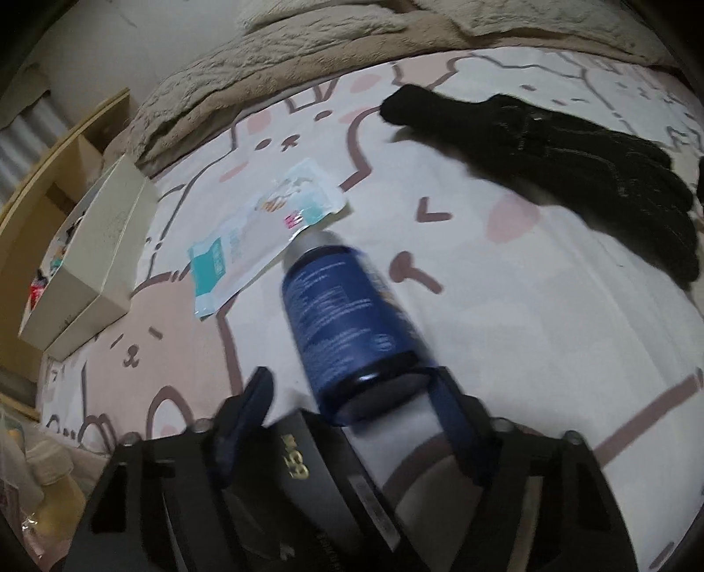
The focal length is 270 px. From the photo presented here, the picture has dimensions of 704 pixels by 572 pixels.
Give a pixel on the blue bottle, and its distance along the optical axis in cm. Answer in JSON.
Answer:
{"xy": [343, 308], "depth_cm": 10.2}

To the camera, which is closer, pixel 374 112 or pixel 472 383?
pixel 472 383

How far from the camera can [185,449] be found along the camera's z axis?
0.061 m

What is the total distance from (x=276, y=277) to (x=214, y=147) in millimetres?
359

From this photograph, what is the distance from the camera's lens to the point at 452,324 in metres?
0.125

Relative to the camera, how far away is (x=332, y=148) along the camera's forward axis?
229mm

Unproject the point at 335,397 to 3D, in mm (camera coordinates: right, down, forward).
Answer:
(-5, 34, 91)

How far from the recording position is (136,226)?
312 millimetres

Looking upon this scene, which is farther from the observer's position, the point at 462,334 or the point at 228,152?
the point at 228,152

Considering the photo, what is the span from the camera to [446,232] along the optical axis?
14.8cm

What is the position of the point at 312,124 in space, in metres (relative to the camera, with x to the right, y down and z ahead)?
(-0.045, -0.212, 0.272)

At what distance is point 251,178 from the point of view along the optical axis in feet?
0.862

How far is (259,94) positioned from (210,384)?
511mm

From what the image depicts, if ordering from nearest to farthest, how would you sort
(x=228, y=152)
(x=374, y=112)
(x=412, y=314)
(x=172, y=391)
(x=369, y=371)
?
(x=369, y=371), (x=412, y=314), (x=172, y=391), (x=374, y=112), (x=228, y=152)

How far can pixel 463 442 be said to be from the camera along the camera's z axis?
77 millimetres

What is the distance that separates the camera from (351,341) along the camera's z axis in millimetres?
95

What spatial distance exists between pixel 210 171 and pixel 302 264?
31.9 cm

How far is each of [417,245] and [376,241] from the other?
0.026 meters
